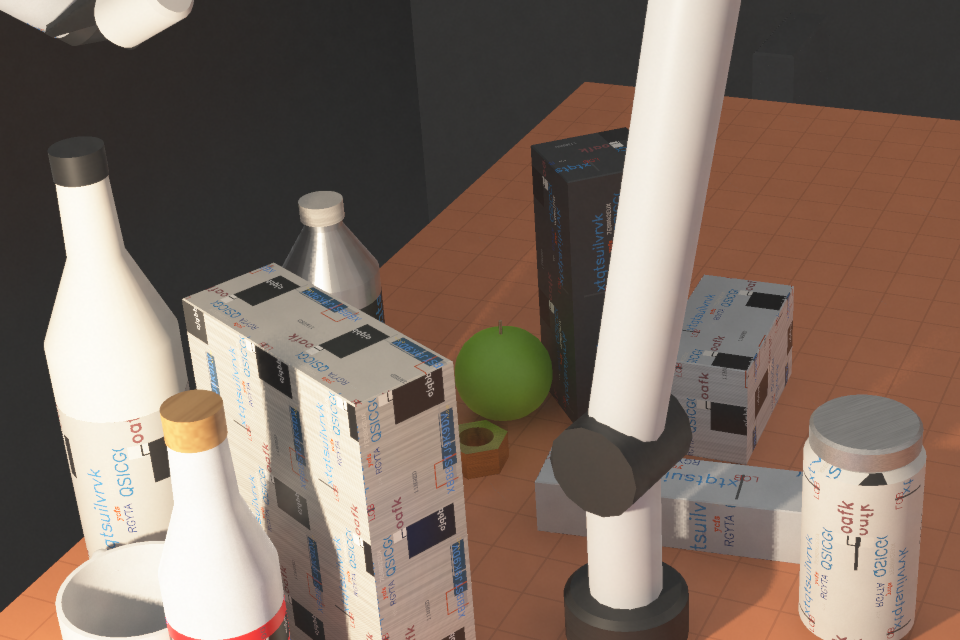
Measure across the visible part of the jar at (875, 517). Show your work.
True size ≈ 6.5 cm
Edge pixels: (801, 515), (921, 519)
Size in the image = √((921 - 801)² + (519 - 515)²) = 120 px
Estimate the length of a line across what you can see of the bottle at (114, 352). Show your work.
True size ≈ 24.0 cm
Edge pixels: (69, 138), (154, 540)
Size in the image = √((154 - 69)² + (540 - 138)²) = 411 px
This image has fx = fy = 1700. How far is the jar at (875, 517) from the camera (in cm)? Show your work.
Distance from the camera = focal length · true size / size in the image = 1700 · 6.5 / 120 = 92.1 cm
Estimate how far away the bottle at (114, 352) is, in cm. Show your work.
Distance from the camera = focal length · true size / size in the image = 1700 · 24.0 / 411 = 99.3 cm
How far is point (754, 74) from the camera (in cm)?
278.5
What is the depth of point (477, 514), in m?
1.111
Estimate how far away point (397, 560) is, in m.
0.860
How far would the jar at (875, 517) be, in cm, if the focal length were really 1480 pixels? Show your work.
Distance from the camera = focal length · true size / size in the image = 1480 · 6.5 / 120 = 80.2 cm
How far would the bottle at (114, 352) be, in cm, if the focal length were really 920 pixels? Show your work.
Distance from the camera = focal length · true size / size in the image = 920 · 24.0 / 411 = 53.7 cm
